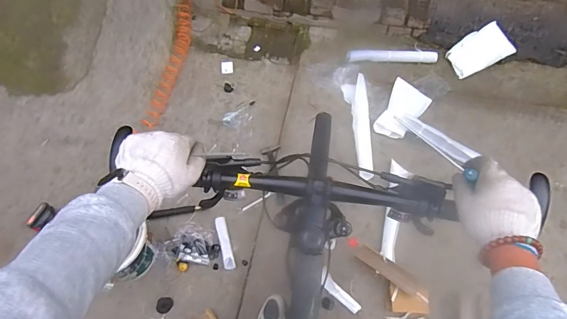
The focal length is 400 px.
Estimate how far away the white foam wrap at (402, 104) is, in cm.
189.9
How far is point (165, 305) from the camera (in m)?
1.476
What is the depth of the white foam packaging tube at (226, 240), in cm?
160.6
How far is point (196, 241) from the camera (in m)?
1.580
